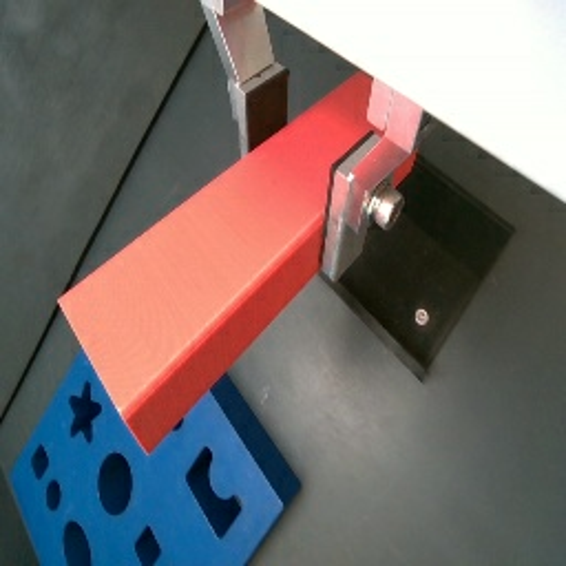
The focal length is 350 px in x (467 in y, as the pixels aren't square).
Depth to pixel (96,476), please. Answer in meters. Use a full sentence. The distance between the lens and pixel (96,476) is 0.334 m.
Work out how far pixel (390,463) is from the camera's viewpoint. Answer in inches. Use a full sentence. The distance between the lens and pixel (390,463) is 11.4 in.
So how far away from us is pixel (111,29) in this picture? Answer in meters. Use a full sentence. Relative to the camera, pixel (111,29) sits at a depth of 0.381 m.
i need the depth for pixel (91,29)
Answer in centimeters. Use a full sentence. From the viewpoint of this photo, pixel (91,29) is 37.5 cm away.
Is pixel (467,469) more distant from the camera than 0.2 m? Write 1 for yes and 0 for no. 1
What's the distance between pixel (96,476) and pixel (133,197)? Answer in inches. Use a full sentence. Pixel (96,476) and pixel (133,197) sit about 9.4 in from each other.
